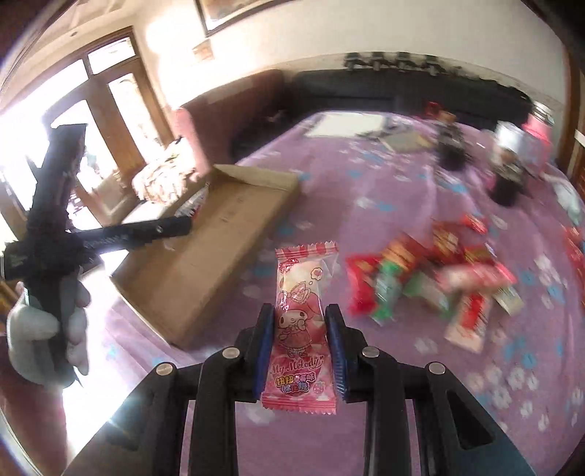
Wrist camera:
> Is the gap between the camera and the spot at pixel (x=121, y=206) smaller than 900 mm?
No.
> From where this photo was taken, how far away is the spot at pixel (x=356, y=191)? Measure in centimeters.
Roughly 34.4 cm.
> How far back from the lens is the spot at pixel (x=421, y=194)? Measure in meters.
Depth: 0.308 m.
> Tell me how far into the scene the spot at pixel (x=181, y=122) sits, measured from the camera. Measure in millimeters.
About 1081 mm from the camera.
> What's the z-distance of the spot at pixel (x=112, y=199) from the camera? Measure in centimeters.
The camera is 216.4 cm from the spot at pixel (x=112, y=199).
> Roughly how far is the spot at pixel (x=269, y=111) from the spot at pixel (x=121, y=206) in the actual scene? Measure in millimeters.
It's about 2299 mm.
